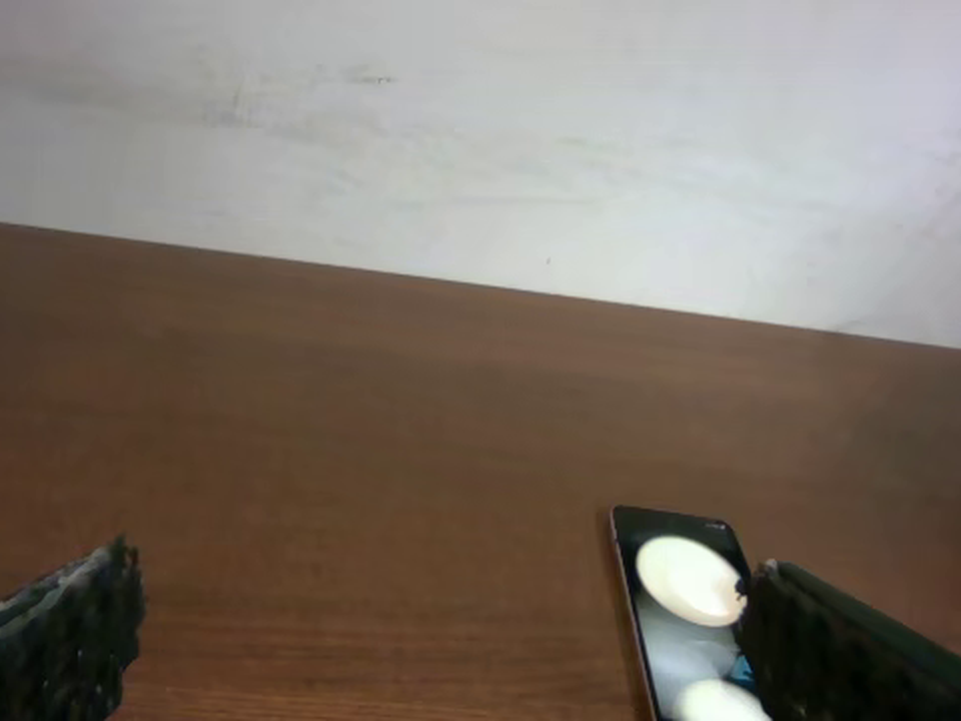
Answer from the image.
In this image, how far are the gripper's fingertips from the phone at (683, 567)?
0.277 m
